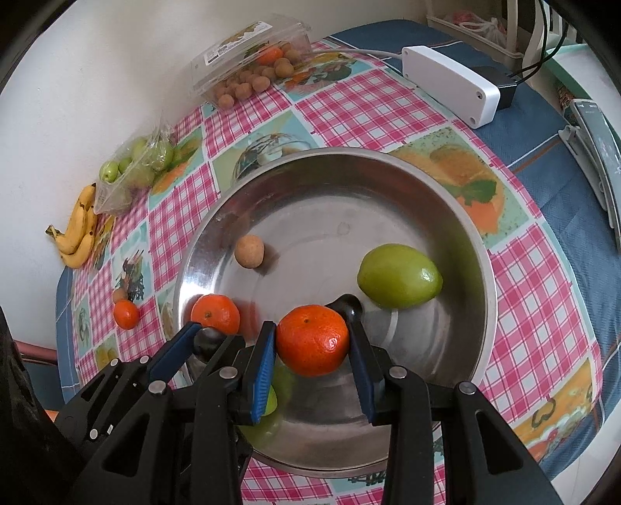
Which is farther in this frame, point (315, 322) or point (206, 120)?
point (206, 120)

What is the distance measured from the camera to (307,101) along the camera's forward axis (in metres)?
0.230

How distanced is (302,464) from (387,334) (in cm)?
10.8

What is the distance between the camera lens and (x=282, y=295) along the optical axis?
0.604 feet

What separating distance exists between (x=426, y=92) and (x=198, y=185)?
286mm

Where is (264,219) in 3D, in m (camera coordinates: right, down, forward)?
(-0.038, -0.041, 0.200)

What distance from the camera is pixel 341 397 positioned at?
0.150 m

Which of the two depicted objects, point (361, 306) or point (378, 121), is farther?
point (378, 121)

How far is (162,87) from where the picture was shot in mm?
269

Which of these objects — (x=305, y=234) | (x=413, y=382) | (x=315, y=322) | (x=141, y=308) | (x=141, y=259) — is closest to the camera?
(x=413, y=382)

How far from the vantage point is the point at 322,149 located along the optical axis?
16.5 centimetres

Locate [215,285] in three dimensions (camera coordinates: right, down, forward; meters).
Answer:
(-0.083, 0.016, 0.199)

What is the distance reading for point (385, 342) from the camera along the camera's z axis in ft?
0.492

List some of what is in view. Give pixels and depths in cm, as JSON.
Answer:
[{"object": "round orange mandarin", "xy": [313, 340], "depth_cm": 10.3}, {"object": "green fruit", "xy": [400, 277], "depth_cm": 12.6}, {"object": "big shiny metal bowl", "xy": [446, 202], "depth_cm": 12.6}]

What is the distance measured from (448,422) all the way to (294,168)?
0.188 meters

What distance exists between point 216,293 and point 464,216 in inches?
7.87

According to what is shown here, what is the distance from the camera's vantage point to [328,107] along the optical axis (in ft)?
0.716

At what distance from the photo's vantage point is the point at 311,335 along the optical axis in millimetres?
104
